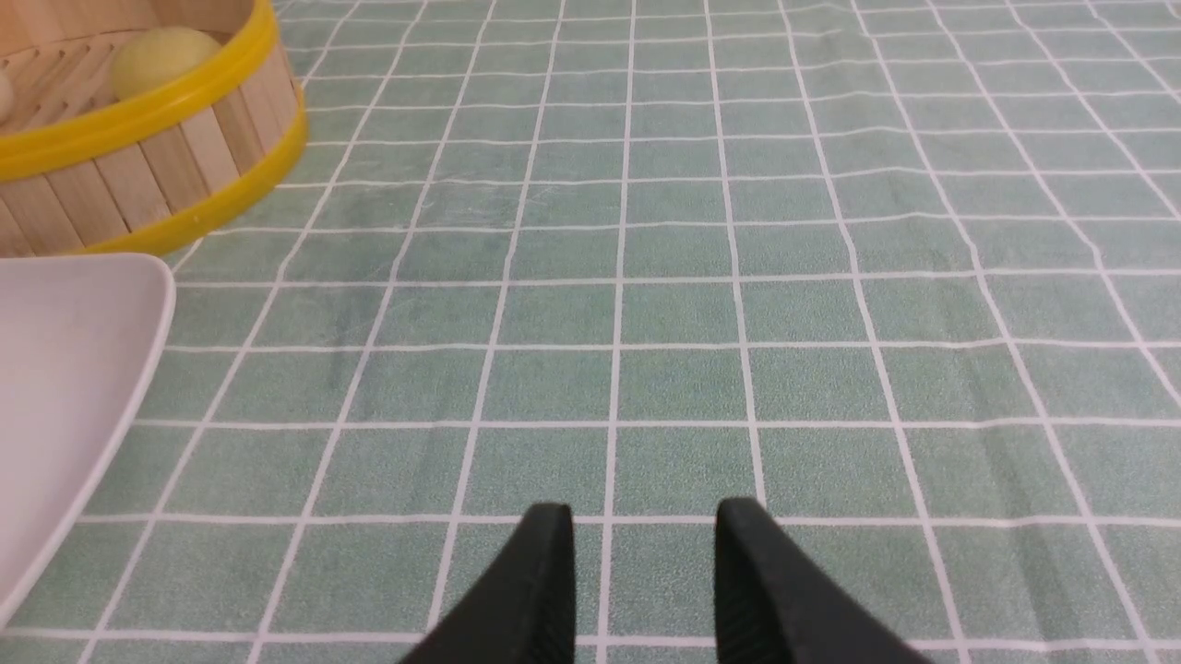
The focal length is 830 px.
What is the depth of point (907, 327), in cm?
31.3
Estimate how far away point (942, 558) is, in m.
0.24
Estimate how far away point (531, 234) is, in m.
0.38
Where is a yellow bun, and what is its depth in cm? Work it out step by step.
Pixel: (166, 52)
Edge pixels: (111, 80), (204, 33)
Size in pixels = √((204 - 111)² + (80 - 33)²) = 104 px
Actual size ≈ 5.2 cm
Depth = focal length · actual size / size in pixels = 830 · 5.2 / 104 = 41.5 cm
